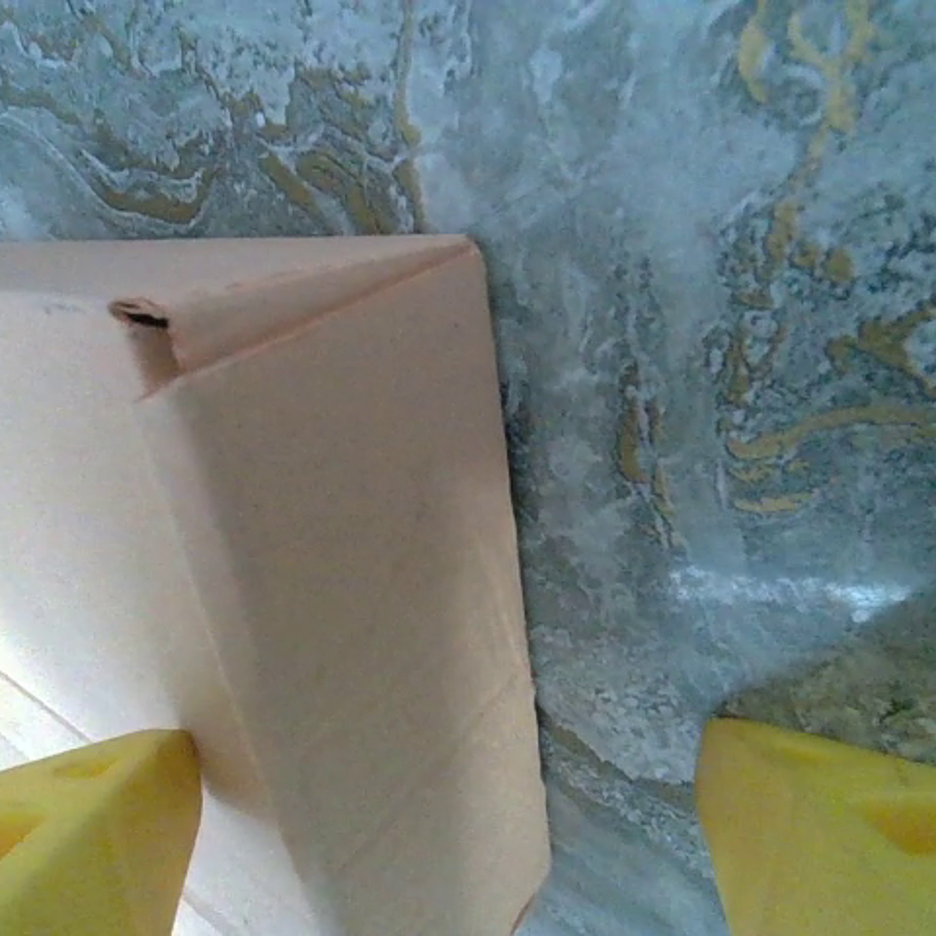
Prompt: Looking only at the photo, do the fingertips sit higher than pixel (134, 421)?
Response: no

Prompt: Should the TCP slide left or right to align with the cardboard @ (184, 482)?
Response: left

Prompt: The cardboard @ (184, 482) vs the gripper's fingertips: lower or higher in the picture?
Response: higher

